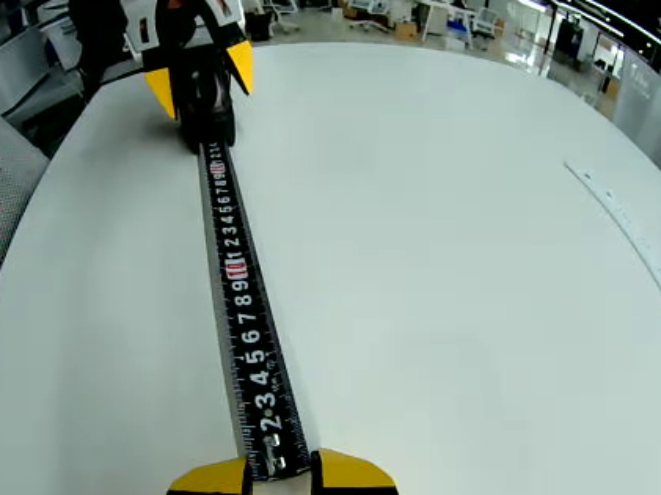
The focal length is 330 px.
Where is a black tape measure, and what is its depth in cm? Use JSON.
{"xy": [273, 440], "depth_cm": 11.3}
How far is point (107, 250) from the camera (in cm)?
19.5
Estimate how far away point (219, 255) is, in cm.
18.0
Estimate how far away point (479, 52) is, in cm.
289.8
